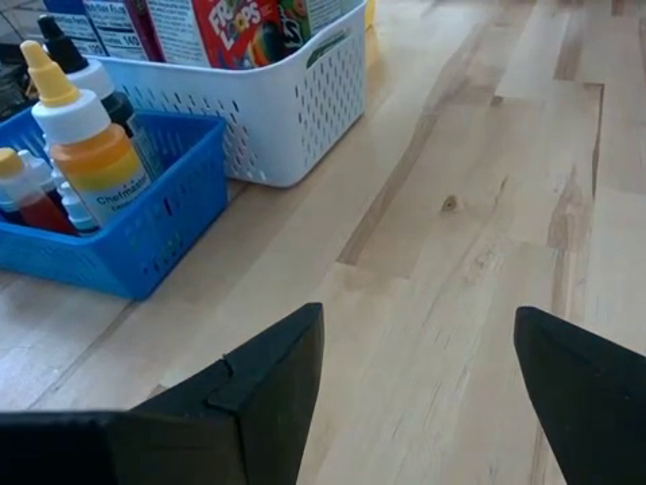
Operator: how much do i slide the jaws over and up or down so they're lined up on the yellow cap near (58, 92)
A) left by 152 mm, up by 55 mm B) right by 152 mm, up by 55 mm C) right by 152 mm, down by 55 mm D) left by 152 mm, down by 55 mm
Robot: A
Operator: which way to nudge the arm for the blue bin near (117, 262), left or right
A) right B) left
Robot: B
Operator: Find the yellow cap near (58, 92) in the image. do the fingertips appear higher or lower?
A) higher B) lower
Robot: B
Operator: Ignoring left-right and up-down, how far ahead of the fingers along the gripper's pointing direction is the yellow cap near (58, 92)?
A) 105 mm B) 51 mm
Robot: A
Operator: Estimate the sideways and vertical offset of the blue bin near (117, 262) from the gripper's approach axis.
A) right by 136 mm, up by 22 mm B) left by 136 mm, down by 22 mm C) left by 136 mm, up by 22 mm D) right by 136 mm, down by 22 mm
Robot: B
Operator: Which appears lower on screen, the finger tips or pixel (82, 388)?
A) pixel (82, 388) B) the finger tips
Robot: A
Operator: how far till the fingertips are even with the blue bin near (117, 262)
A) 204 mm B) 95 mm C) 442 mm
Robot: B
